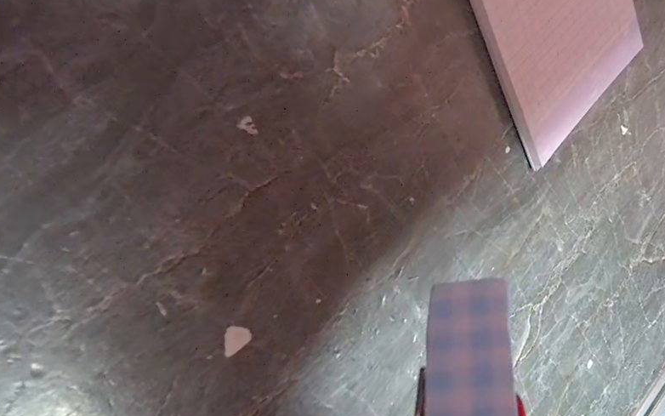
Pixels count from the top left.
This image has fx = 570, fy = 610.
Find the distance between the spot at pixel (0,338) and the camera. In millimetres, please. The depth is 153 mm.
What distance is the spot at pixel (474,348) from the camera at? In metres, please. That's 0.105 m.
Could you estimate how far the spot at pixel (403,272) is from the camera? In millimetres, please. That's 214 mm.
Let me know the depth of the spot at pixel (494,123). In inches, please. Somewhere near 8.8 in.
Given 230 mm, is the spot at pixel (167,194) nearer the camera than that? yes
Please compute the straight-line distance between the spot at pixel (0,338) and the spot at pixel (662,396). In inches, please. Around 15.2 in, point to point.
